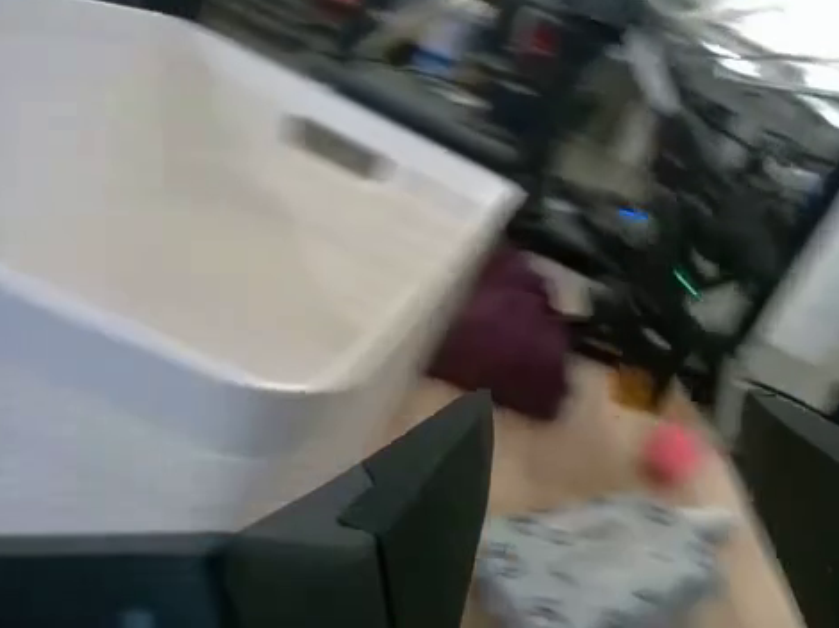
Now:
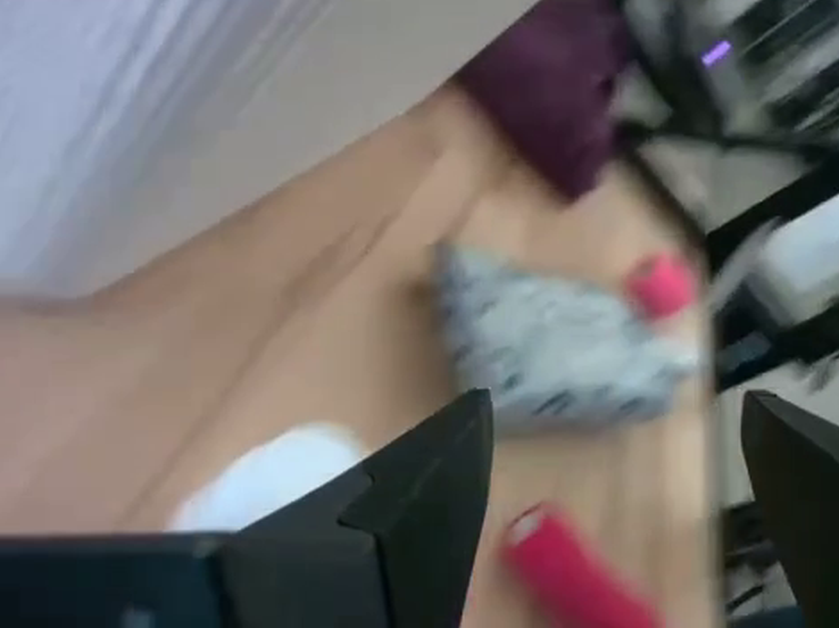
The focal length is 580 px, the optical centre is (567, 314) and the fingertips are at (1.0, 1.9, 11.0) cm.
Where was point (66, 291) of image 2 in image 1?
out of view
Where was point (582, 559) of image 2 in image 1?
out of view
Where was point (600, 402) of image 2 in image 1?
[655, 604]
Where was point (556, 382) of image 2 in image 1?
[603, 609]
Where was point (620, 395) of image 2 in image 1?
[673, 586]
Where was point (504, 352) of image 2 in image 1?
[543, 604]
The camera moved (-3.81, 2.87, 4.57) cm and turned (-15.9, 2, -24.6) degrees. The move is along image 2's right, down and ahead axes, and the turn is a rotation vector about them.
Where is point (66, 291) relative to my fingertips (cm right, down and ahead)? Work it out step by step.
In image 1: out of view, so can't triangulate
Depth ≈ 19.1 cm
Right of the camera ≈ -16.7 cm
Down from the camera ≈ -0.8 cm
From the fingertips = (right, down, depth) - fingertips = (-16.7, -0.8, 19.1) - (1.0, 1.9, 11.0) = (-17.7, -2.7, 8.1) cm
Between the fingers? no
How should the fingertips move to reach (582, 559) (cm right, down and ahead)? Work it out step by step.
In image 1: out of view, so can't triangulate
Depth ≈ 29.9 cm
Right of the camera = (x - centre x) * depth / focal length = (582 - 567) * 29.9 / 580 = 0.8 cm
Down from the camera = (y - centre y) * depth / focal length = (559 - 314) * 29.9 / 580 = 12.6 cm
From the fingertips = (right, down, depth) - fingertips = (0.8, 12.6, 29.9) - (1.0, 1.9, 11.0) = (-0.2, 10.7, 18.9) cm
Between the fingers? no
